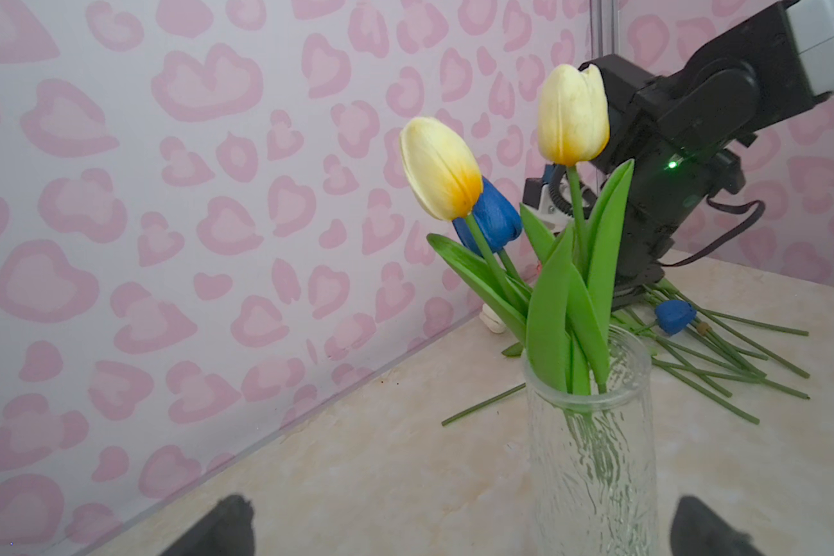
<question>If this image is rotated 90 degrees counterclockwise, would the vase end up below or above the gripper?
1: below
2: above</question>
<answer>2</answer>
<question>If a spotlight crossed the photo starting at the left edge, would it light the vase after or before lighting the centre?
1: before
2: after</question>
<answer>2</answer>
